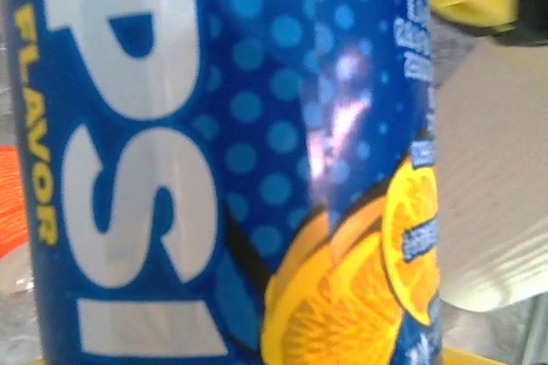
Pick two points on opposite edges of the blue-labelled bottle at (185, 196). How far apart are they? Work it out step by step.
Physical size ≈ 5.2 cm
Opposite edges: (28, 209), (433, 176)
Apparent size = √((433 − 28)² + (209 − 176)²) = 406 px
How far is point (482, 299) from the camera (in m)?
0.459
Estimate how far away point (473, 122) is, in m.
0.407
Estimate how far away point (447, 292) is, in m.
0.465
